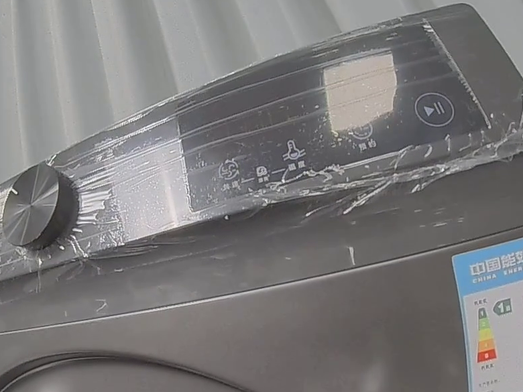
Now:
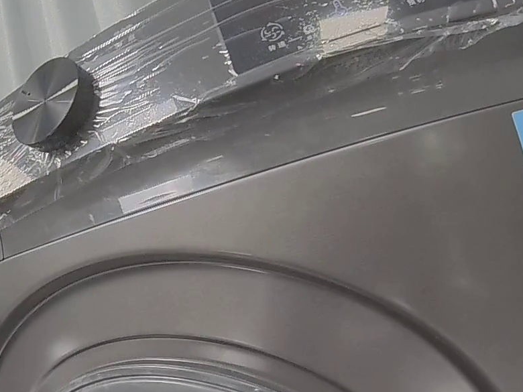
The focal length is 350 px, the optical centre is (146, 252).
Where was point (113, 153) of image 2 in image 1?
[86, 264]
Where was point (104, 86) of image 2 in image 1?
[84, 197]
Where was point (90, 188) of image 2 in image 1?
[66, 288]
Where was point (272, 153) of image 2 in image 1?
[220, 282]
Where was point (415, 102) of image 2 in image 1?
[355, 245]
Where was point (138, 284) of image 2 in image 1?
[104, 374]
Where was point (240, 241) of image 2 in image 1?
[188, 355]
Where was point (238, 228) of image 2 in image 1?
[187, 344]
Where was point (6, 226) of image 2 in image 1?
out of view
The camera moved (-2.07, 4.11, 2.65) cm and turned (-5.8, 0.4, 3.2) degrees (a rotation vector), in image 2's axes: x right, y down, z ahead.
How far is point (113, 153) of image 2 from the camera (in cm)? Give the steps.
Same point in image 1: (86, 264)
Lens distortion: small
With the camera's turn undone = (86, 264) rotated by (5.8, -0.4, -3.2) degrees = (83, 232)
Disparity in y = 232 - 153 = 79 px
Pixels from centre = 232 - 252 = -20 px
Depth = (focal length × move down - pixels from centre × move ahead) / disparity = (350 × 4.11 - (-20) × 2.65) / 79 = (1438.5 - (-53)) / 79 = 1491.5 / 79 = 18.9 cm
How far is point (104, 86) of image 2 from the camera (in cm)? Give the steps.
Same point in image 1: (84, 197)
Lens distortion: too large to triangulate
Depth ≈ 18.9 cm
